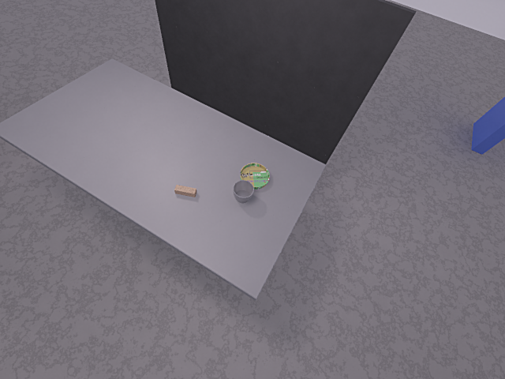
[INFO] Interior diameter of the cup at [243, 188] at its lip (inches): 2.3
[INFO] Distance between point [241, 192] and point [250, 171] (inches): 3.5
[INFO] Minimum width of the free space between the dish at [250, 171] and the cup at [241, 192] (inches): 0.4
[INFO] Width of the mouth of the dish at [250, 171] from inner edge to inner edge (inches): 3.6
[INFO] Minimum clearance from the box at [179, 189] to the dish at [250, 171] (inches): 5.7
